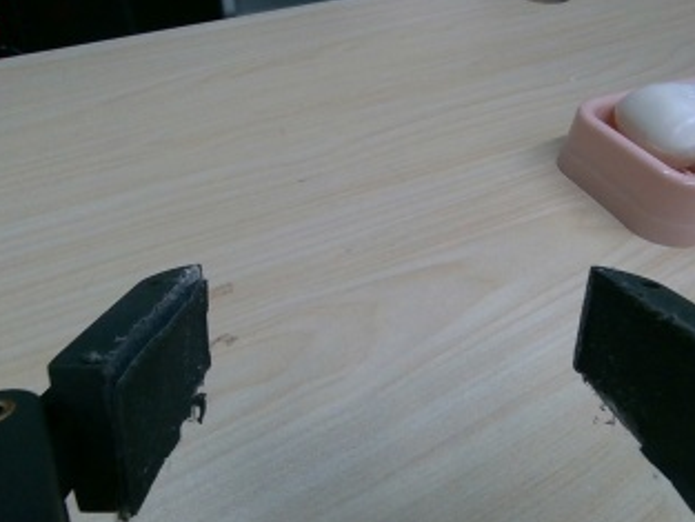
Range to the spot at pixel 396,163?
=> roughly 10.8 in
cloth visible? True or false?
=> false
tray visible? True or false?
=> true
